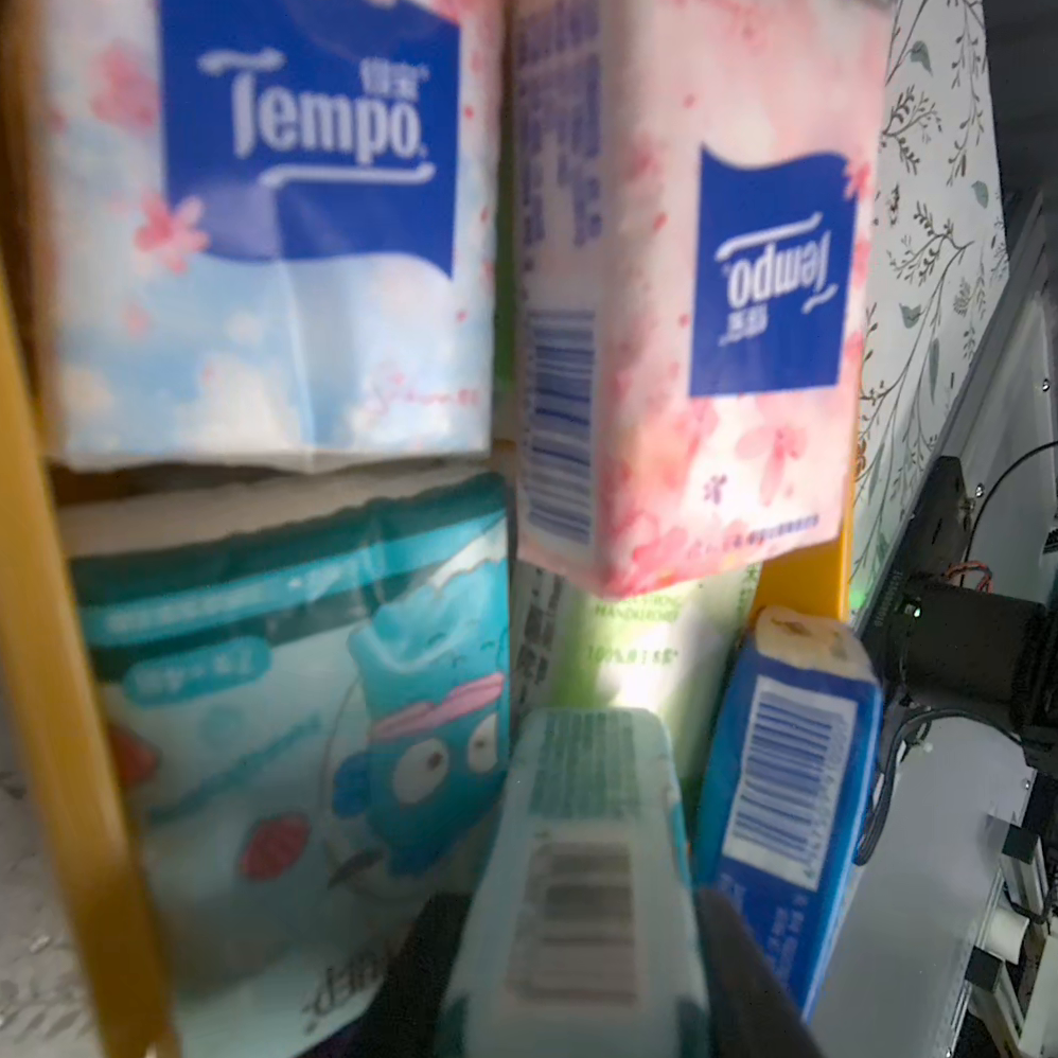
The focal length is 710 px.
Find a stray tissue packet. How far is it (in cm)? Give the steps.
Position in the image: (262, 36)
Endpoints: (31, 179), (497, 179)
Apparent size = 497 - 31 = 466 px
Physical size ≈ 4.9 cm
Depth = focal length · physical size / apparent size = 710 · 4.9 / 466 = 7.5 cm
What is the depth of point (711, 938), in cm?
8.2
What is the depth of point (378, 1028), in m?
0.070
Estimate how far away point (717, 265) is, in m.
0.088
